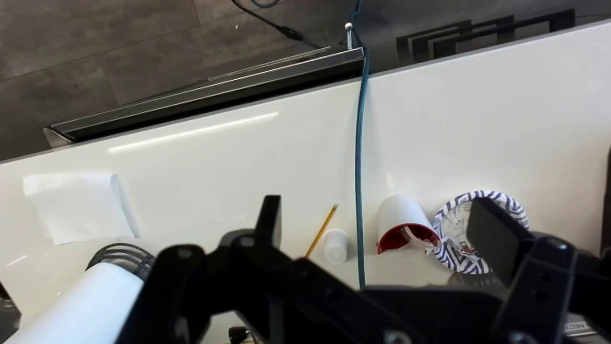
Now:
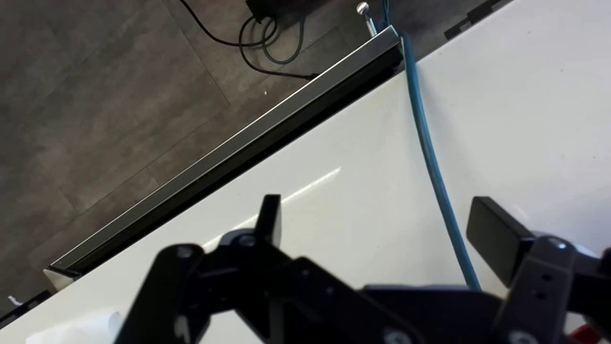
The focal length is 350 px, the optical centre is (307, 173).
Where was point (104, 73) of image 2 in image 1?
out of view
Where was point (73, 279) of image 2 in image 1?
[70, 142]
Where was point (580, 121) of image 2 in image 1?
[432, 138]
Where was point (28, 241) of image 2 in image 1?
out of view
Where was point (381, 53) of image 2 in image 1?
[347, 61]
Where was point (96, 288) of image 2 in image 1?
[101, 154]
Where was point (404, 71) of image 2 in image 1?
[359, 82]
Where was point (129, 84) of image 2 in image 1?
out of view
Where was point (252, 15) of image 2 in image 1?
out of view
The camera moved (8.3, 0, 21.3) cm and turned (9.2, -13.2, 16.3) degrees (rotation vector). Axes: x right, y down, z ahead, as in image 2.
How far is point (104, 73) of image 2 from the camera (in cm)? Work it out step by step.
Match in image 1: out of view, so can't triangulate
Estimated depth ≈ 139.7 cm
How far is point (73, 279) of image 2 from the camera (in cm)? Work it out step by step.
Match in image 1: (70, 142)
Lens distortion: small
With the camera's turn undone = (70, 142) rotated by (-9.2, 13.2, -16.3) degrees = (179, 248)
Parallax in x = 179 - 73 = 106 px
Pixels from centre = 179 - 307 = -128 px
Depth = (focal length * move right - pixels from centre * move ahead) / parallax = (350 * 8.3 - (-128) * 21.3) / 106 = (2905 - (-2726.4)) / 106 = 5631.4 / 106 = 53.1 cm
